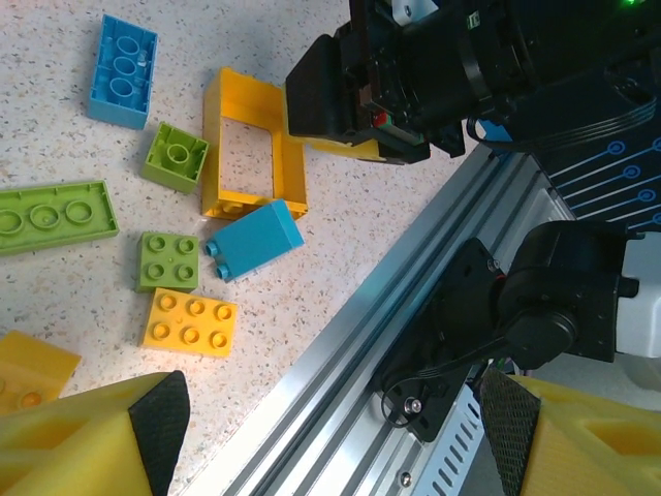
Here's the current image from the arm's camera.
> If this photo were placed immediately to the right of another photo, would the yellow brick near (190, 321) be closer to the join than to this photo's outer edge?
Yes.
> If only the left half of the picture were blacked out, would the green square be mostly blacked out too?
Yes.
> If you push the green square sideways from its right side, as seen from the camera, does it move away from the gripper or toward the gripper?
Away from the gripper.
